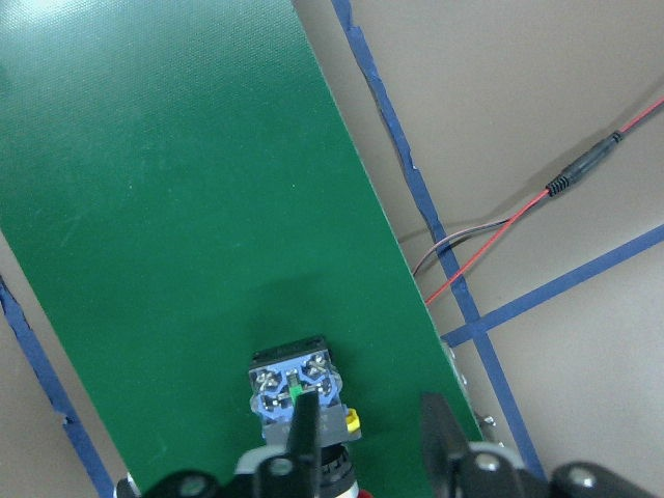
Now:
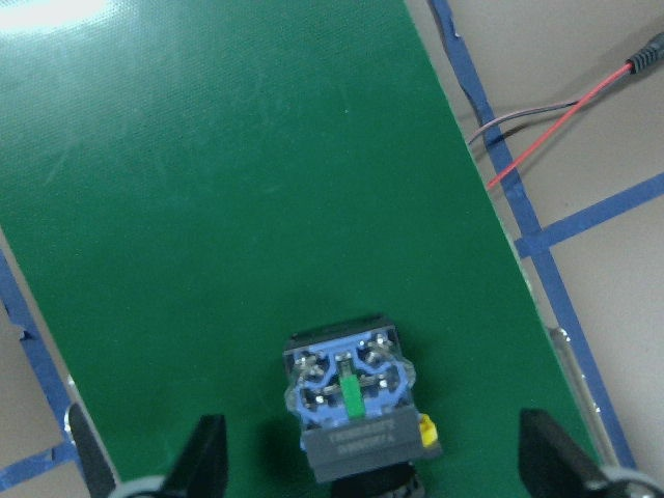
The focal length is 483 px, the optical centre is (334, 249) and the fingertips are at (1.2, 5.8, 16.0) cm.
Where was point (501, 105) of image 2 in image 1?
[450, 222]
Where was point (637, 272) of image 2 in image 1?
[555, 346]
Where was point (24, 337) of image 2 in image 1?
[66, 423]
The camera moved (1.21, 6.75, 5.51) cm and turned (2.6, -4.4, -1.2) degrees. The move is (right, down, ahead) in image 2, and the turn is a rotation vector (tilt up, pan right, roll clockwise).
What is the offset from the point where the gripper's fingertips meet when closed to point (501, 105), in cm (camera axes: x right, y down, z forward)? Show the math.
Match in image 1: (450, 222)
Lens distortion: small
Without the rotation = (450, 222) rotated by (-2.6, 4.4, 1.2) degrees = (490, 246)
Shift in y = 246 − 105 = 141 px
Pixels from centre = 246 − 249 = -3 px
Depth = (focal length × move down − pixels from centre × move ahead) ÷ shift = (483 × 6.75 − (-3) × 5.51) ÷ 141 = (3260.25 − (-16.53)) ÷ 141 = 3276.78 ÷ 141 = 23.2 cm
Right of the camera = (x − centre x) × depth ÷ focal length = (501 − 334) × 23.2 ÷ 483 = 8.0 cm
Down from the camera = (y − centre y) × depth ÷ focal length = (105 − 249) × 23.2 ÷ 483 = -6.9 cm
From the fingertips = (right, down, depth) − fingertips = (8.0, -6.9, 23.2) − (1.2, 5.8, 16.0) = (6.8, -12.7, 7.2) cm
Between the fingers? no
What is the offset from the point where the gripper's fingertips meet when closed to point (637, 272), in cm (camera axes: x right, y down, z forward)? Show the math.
Match in image 1: (555, 346)
Lens distortion: small
Without the rotation = (555, 346) rotated by (-2.6, 4.4, 1.2) degrees = (602, 379)
Shift in y = 379 − 272 = 107 px
Pixels from centre = 379 − 249 = 130 px
Depth = (focal length × move down − pixels from centre × move ahead) ÷ shift = (483 × 6.75 − 130 × 5.51) ÷ 107 = (3260.25 − 716.3) ÷ 107 = 2543.95 ÷ 107 = 23.8 cm
Right of the camera = (x − centre x) × depth ÷ focal length = (637 − 334) × 23.8 ÷ 483 = 14.9 cm
Down from the camera = (y − centre y) × depth ÷ focal length = (272 − 249) × 23.8 ÷ 483 = 1.1 cm
From the fingertips = (right, down, depth) − fingertips = (14.9, 1.1, 23.8) − (1.2, 5.8, 16.0) = (13.7, -4.7, 7.8) cm
Between the fingers? no
